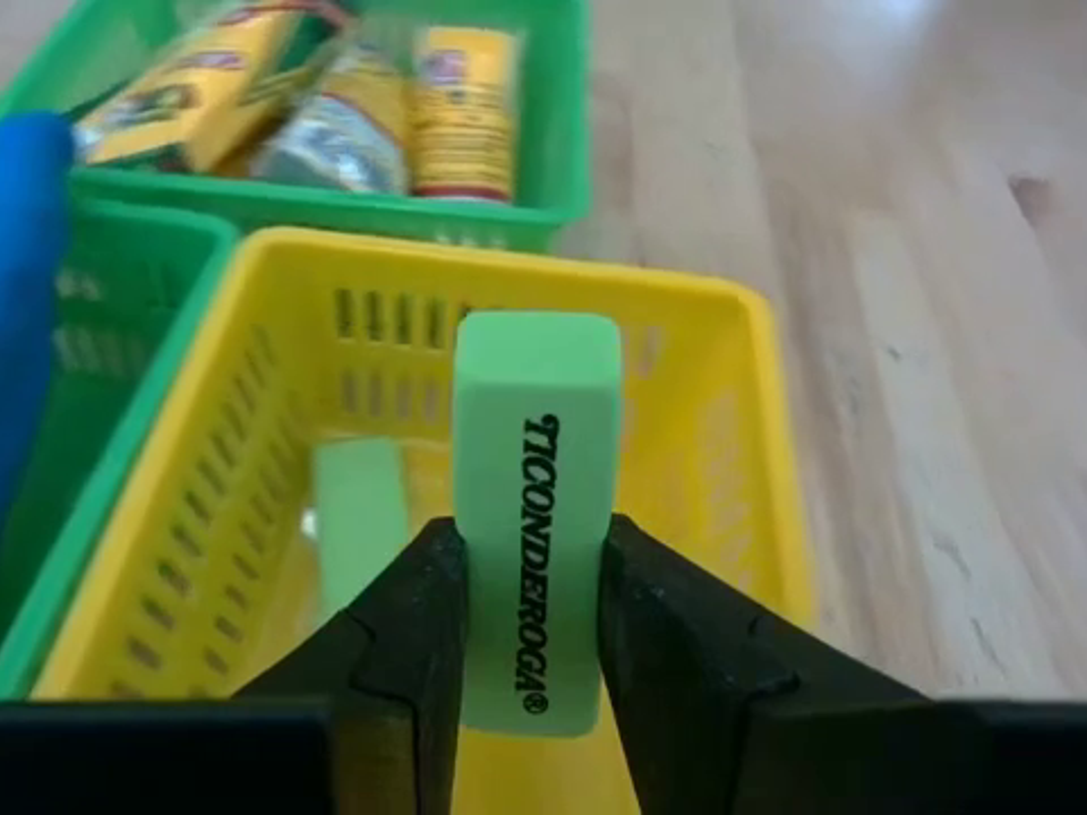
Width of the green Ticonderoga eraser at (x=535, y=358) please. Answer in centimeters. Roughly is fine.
2 cm
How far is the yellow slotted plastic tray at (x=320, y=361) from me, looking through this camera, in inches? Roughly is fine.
7 in
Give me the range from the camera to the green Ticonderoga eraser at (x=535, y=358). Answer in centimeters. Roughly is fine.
9 cm
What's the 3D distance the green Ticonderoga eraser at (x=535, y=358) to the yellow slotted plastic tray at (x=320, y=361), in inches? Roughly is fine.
4 in
